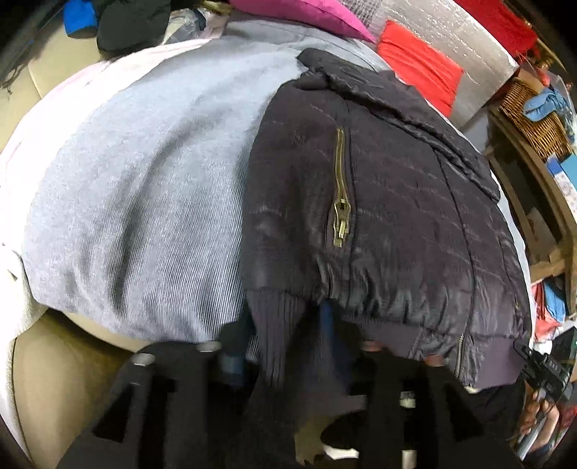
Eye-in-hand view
Is a brass pocket zip in the frame? (yes/no)
Yes

Tell me: the pale grey ribbed blanket located at (137,201) or the spot at pixel (360,357), which is nearer the camera? Don't guess: give 'missing' if it isn't shown.
The spot at pixel (360,357), by the look of it.

